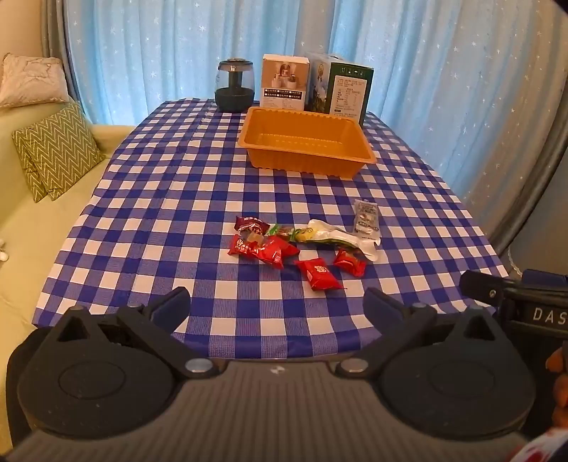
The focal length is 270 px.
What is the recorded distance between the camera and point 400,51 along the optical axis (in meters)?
0.788

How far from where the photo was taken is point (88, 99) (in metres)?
1.086

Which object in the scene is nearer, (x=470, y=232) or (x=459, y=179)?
(x=470, y=232)

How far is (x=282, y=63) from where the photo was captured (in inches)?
25.34

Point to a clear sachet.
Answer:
(365, 218)

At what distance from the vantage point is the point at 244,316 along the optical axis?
0.299m

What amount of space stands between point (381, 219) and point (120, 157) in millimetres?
579

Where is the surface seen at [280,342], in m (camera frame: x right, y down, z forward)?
(0.004, 0.131, 0.276)

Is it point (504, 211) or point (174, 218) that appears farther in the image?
point (504, 211)

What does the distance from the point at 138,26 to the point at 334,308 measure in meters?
1.320

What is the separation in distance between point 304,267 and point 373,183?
0.979ft

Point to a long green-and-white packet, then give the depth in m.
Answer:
(333, 239), 0.373 m

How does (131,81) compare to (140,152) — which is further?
(131,81)

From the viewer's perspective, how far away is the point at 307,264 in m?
0.336

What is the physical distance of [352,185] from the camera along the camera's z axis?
52.3cm

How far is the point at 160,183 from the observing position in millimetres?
474

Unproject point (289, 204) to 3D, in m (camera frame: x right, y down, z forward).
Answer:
(0.022, -0.036, 0.460)

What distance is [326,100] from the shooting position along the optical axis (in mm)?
647

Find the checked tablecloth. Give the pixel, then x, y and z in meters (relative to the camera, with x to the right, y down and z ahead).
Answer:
(170,199), at (-0.188, -0.046, 0.442)

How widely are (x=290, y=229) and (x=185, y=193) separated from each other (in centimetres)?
20.6

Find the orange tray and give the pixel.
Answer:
(306, 142)
